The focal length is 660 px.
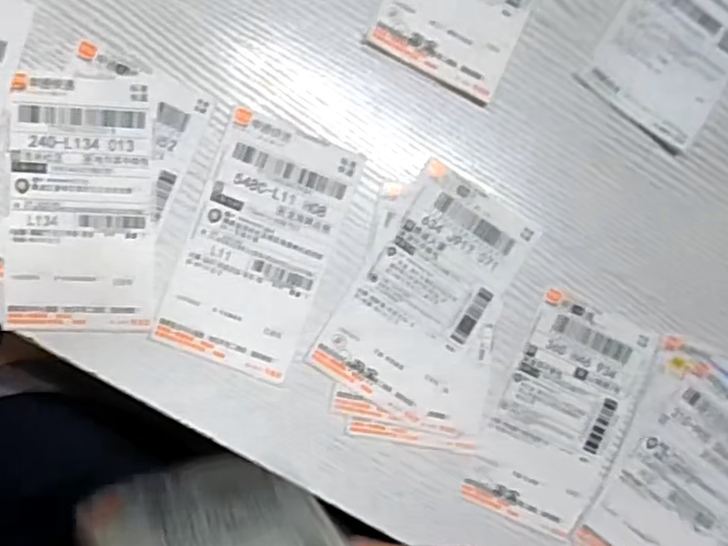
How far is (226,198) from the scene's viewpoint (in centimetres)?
34.1

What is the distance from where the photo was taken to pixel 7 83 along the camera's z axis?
30.6 cm

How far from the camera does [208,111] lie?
0.337 m

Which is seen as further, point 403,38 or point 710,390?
point 710,390

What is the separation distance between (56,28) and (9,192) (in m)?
0.085

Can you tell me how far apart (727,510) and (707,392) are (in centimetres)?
7.2

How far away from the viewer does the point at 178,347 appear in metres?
0.332

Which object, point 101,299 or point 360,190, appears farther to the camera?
point 360,190

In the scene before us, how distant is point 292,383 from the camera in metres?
0.352

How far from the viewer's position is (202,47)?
1.107ft

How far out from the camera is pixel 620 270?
1.346 feet

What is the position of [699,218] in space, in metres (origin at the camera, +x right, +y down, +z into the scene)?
(0.185, -0.030, 0.425)

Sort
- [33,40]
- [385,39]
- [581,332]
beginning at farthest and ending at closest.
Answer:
[581,332] → [385,39] → [33,40]

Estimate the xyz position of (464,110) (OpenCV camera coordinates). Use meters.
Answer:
(0.050, -0.087, 0.382)

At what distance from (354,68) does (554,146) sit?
12.0 centimetres

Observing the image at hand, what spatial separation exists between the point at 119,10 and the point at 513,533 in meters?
0.356

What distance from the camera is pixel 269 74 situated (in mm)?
348

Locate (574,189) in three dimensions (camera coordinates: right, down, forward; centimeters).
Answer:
(11.2, -4.5, 40.0)

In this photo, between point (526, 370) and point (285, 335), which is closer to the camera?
point (285, 335)

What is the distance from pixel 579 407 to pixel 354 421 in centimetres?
13.1

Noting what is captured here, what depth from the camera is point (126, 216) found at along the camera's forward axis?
32.5cm

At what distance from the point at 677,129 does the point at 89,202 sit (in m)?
0.328

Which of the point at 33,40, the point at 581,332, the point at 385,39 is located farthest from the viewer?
the point at 581,332
